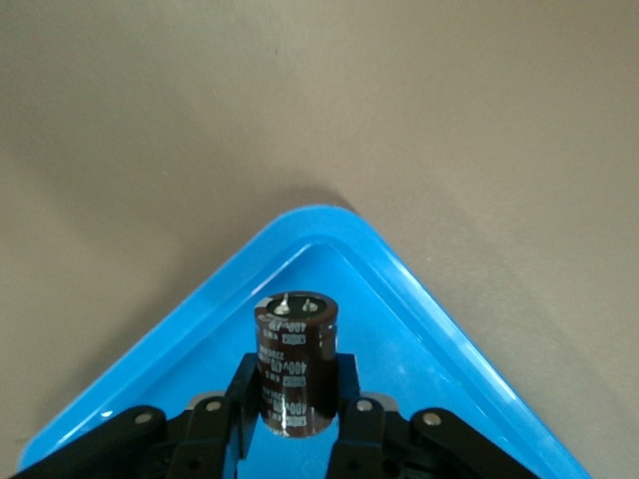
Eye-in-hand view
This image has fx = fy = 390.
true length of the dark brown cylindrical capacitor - 5.1 centimeters
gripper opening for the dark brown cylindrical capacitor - 2.8 centimeters
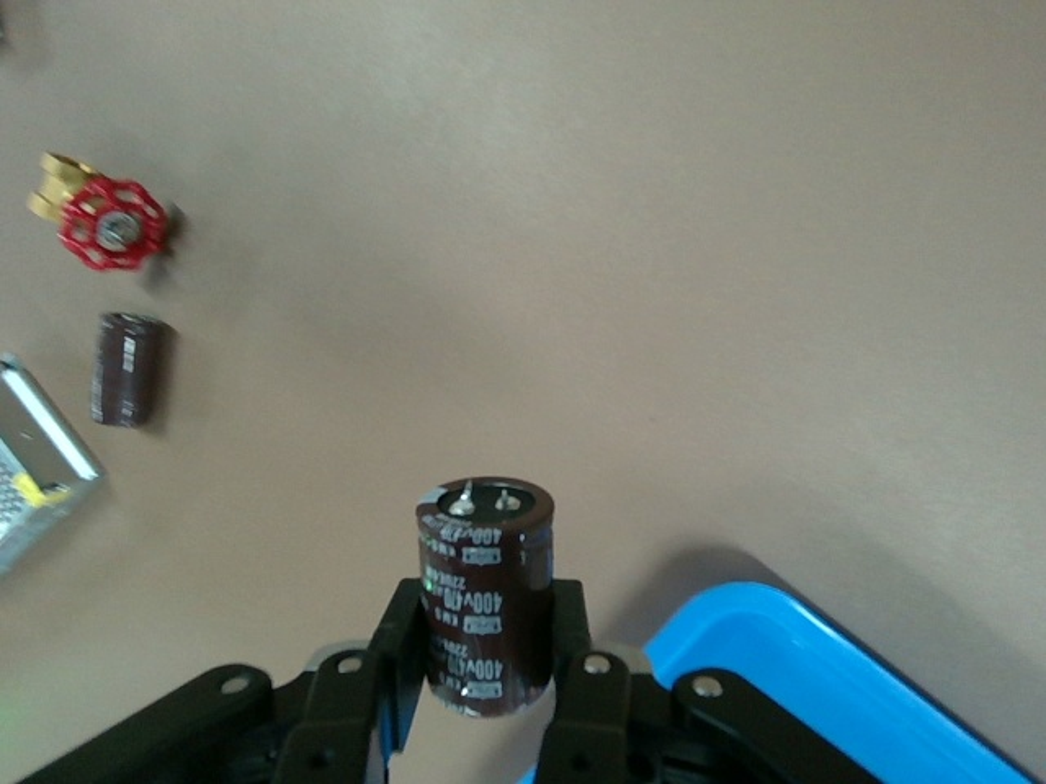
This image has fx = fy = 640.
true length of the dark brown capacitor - 5.1 centimeters
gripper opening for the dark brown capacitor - 2.8 centimeters
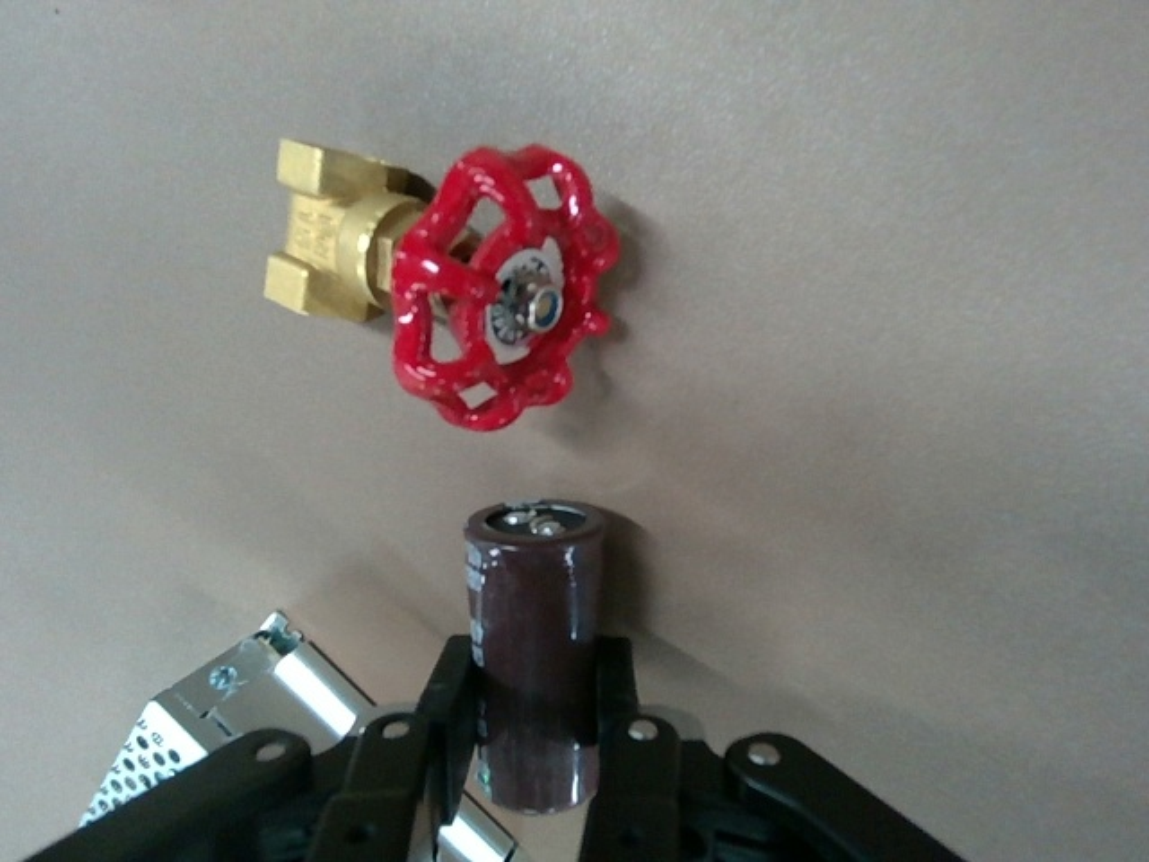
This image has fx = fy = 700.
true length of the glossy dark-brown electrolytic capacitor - 6.6 centimeters
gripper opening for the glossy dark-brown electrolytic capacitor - 2.6 centimeters
